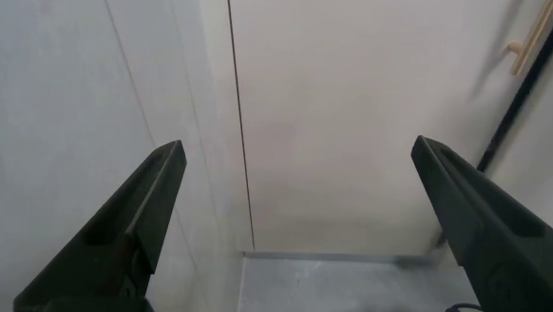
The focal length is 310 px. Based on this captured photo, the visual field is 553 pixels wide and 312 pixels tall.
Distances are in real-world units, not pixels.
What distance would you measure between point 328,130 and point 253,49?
17.0 cm

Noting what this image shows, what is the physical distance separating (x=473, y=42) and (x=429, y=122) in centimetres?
12.4

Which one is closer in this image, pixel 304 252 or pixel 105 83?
pixel 105 83

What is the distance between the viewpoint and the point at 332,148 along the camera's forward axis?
1.674ft

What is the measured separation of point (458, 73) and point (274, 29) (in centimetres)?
25.9

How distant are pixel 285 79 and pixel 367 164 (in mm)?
211

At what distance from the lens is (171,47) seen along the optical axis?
0.275 meters

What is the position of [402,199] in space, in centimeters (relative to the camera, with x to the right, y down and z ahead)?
(24.0, 8.3, 58.6)

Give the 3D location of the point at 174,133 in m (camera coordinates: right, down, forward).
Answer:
(-0.094, -0.020, 0.288)

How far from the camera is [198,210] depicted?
1.249 feet

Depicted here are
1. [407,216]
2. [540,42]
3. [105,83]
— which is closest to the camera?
[105,83]

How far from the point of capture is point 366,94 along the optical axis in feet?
1.461

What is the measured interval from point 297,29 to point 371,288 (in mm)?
630

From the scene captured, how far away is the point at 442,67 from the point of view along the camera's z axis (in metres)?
0.418

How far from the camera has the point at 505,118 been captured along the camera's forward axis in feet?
1.539

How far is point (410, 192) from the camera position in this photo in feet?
1.884

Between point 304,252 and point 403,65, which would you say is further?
point 304,252

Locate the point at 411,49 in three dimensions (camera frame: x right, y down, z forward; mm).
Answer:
(177, -138, 403)

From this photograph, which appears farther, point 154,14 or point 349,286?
point 349,286

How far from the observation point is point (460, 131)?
0.485 m

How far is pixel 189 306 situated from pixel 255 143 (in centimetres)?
25.5

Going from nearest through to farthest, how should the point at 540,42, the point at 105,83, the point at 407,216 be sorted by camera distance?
the point at 105,83 → the point at 540,42 → the point at 407,216

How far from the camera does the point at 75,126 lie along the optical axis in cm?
15.5
